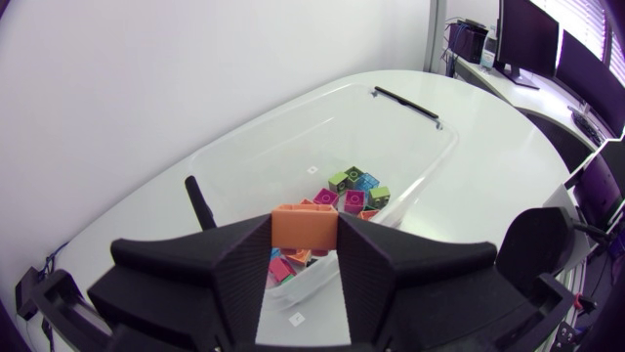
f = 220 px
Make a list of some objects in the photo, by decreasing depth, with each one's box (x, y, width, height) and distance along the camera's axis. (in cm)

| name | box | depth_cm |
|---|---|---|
| green block | [345, 166, 18, 24] | 39.2 |
| green block | [328, 172, 20, 23] | 36.7 |
| blue block | [354, 173, 26, 25] | 36.6 |
| magenta block | [312, 188, 27, 20] | 36.1 |
| magenta block | [344, 190, 21, 24] | 34.9 |
| green block | [367, 187, 24, 22] | 33.5 |
| clear plastic bin | [188, 84, 270, 226] | 30.7 |

